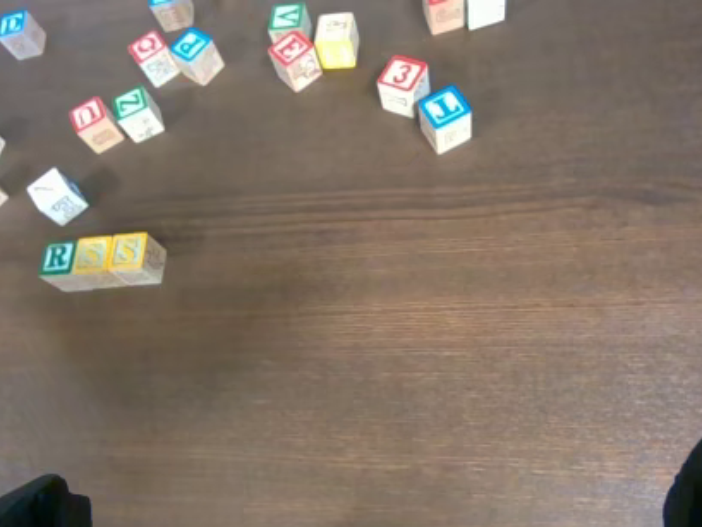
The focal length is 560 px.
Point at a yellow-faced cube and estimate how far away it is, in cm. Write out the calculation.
Position in the image: (337, 28)
Endpoints: (314, 43), (357, 39)
Apparent size = sqrt((357 - 314)^2 + (43 - 39)^2) = 43 px
True size: about 3.6 cm
Distance from the camera = focal length * true size / apparent size = 560 * 3.6 / 43 = 46.9 cm
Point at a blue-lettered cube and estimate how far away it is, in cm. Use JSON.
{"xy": [19, 31], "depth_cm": 55.7}
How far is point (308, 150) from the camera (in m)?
0.465
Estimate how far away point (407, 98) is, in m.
0.436
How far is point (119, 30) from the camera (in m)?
0.570
